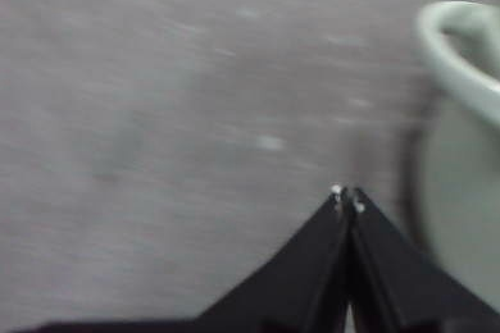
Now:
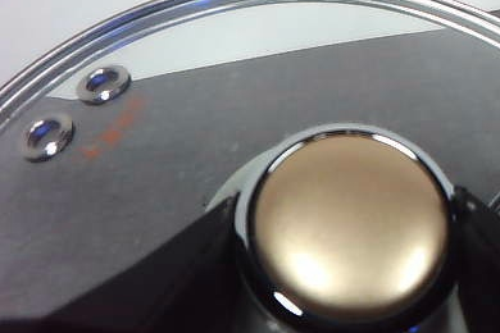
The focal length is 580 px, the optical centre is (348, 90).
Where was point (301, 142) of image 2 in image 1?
moved
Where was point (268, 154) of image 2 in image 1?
moved
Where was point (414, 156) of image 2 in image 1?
moved
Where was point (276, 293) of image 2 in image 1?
moved
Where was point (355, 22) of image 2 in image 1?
out of view
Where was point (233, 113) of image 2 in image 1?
out of view
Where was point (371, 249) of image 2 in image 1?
out of view
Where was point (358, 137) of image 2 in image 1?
moved
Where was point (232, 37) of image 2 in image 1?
out of view
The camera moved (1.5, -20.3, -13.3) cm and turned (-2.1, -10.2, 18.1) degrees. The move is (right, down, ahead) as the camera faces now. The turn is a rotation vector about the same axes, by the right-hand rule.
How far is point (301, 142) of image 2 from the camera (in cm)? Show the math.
In image 1: it moved, so can't triangulate
Depth by eye: about 11.3 cm
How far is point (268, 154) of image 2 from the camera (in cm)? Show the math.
In image 1: it moved, so can't triangulate
Depth by eye: about 11.4 cm
